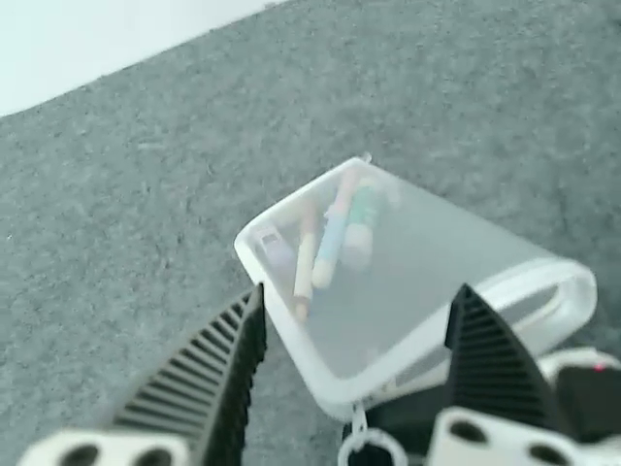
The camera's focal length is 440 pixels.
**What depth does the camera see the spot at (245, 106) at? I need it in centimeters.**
approx. 38.2 centimeters

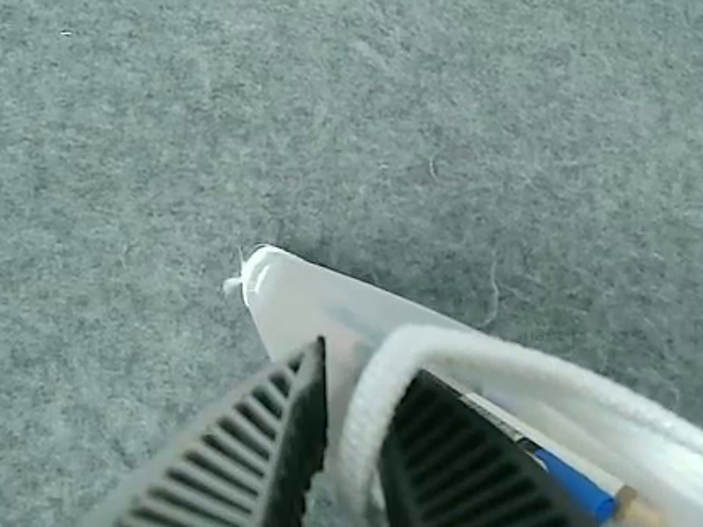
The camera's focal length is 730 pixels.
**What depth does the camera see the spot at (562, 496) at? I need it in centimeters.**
approx. 8.7 centimeters

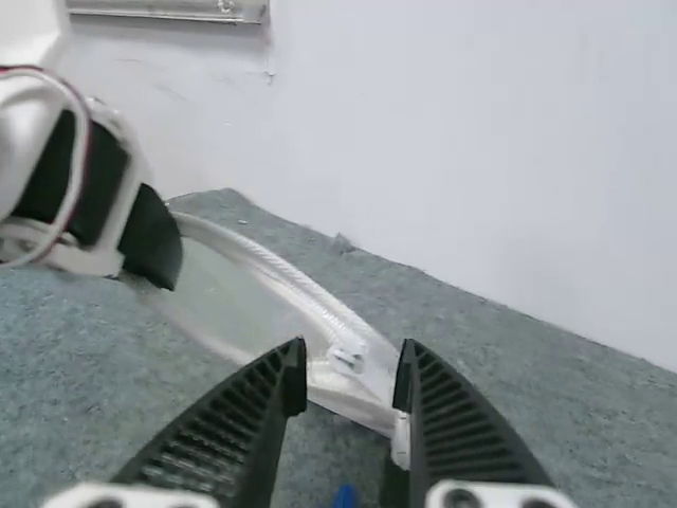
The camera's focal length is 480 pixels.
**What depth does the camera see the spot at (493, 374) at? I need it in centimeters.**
approx. 36.4 centimeters

